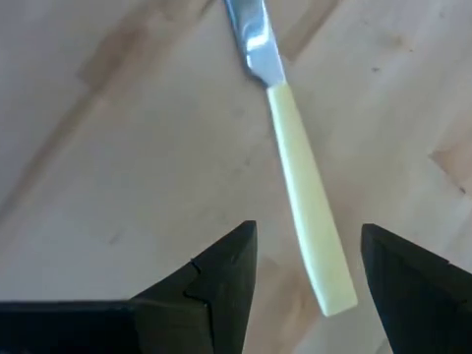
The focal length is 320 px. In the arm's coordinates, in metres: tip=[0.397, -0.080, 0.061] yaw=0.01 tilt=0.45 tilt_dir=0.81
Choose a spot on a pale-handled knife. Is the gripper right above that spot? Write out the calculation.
Pale-handled knife: at (303, 211)
Spot straight below the gripper: (272, 216)
Error right in the picture ≈ 0.013 m
Error up in the picture ≈ 0.004 m
Picture right, in the arm's axes = (cos(yaw), sin(yaw)) = (cos(0.01), sin(0.01)) = (1.000, 0.010)
Picture up, in the arm's axes = (-sin(yaw), cos(yaw)) = (-0.010, 1.000)
Move = error right * picture right + error up * picture up = 0.013 * (1.000, 0.010) + 0.004 * (-0.010, 1.000) = (0.013, 0.004) m
New position = tip + move = (0.397, -0.080) + (0.013, 0.004) = (0.410, -0.076) m
Length of the move = sqrt(0.013^2 + 0.004^2) = 0.014 m
Lined up (within 0.02 m)? 0.014 < 0.02, so yes
